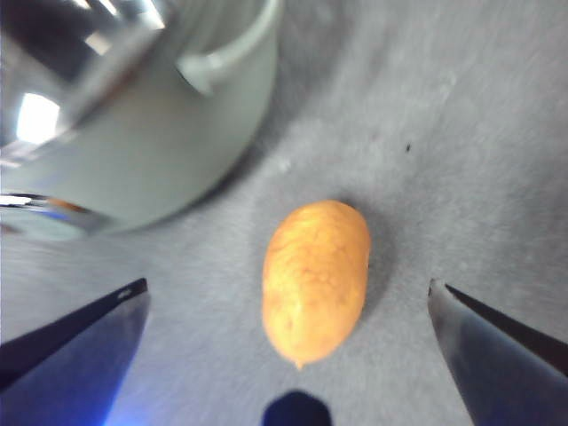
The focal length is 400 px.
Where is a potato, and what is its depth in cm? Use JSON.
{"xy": [315, 278], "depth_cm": 19.7}
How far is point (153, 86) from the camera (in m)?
0.182
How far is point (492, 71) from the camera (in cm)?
27.2
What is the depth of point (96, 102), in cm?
17.2
